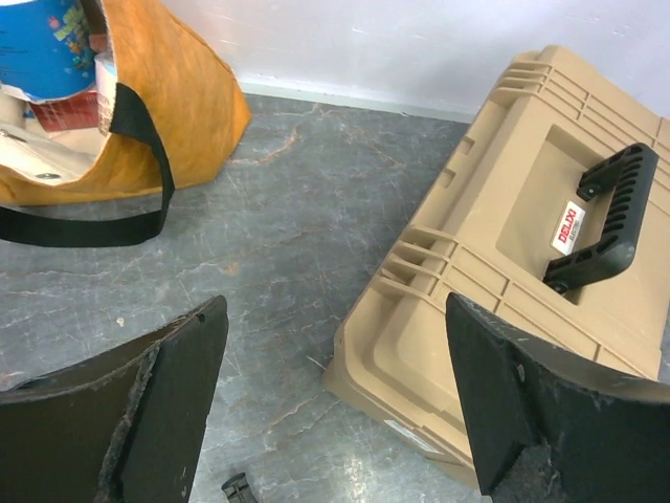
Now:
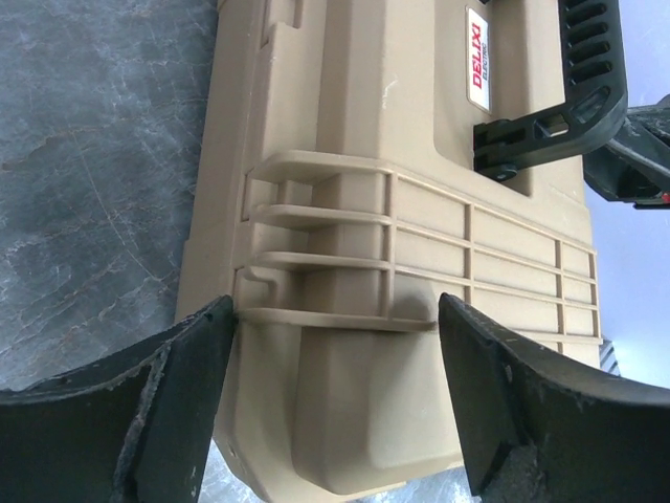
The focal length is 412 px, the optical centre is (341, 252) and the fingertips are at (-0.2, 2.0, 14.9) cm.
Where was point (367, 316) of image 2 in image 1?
[422, 292]
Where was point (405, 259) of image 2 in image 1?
[453, 281]
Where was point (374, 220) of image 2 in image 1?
[441, 257]
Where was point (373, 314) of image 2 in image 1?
[425, 293]
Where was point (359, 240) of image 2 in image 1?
[432, 264]
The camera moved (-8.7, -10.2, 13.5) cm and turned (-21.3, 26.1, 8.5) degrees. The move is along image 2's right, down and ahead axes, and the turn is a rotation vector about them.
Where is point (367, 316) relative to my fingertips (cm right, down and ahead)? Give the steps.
In image 1: (422, 292)
Lens distortion: small
Corrected for the turn = (422, 292) rotated by (21.3, -26.1, -8.5) degrees = (222, 134)
Parallax in y = 134 − 316 = -182 px
Pixels from centre = 134 − 252 = -118 px
Depth = (focal length × move down − pixels from centre × move ahead) / parallax = (412 × (-10.2) − (-118) × 13.5) / (-182) = (-4202.4 − (-1593)) / (-182) = -2609.4 / (-182) = 14.3 cm
Right of the camera = (x − centre x) × depth / focal length = (367 − 341) × 14.3 / 412 = 0.9 cm
Down from the camera = (y − centre y) × depth / focal length = (316 − 252) × 14.3 / 412 = 2.2 cm
Offset = (right, down, depth) − fingertips = (0.9, 2.2, 14.3) − (-0.2, 2.0, 14.9) = (1.1, 0.2, -0.6) cm
Would the fingertips close on that exact spot? yes
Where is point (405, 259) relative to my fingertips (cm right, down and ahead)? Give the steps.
In image 1: (453, 281)
Lens distortion: small
Corrected for the turn = (453, 281) rotated by (21.3, -26.1, -8.5) degrees = (252, 119)
Parallax in x = 252 − 405 = -153 px
Pixels from centre = 252 − 341 = -89 px
Depth = (focal length × move right − pixels from centre × move ahead) / parallax = (412 × (-8.7) − (-89) × 13.5) / (-153) = (-3584.4 − (-1201.5)) / (-153) = -2382.9 / (-153) = 15.6 cm
Right of the camera = (x − centre x) × depth / focal length = (405 − 341) × 15.6 / 412 = 2.4 cm
Down from the camera = (y − centre y) × depth / focal length = (259 − 252) × 15.6 / 412 = 0.3 cm
Offset = (right, down, depth) − fingertips = (2.4, 0.3, 15.6) − (-0.2, 2.0, 14.9) = (2.6, -1.7, 0.7) cm
Would the fingertips close on that exact spot? no
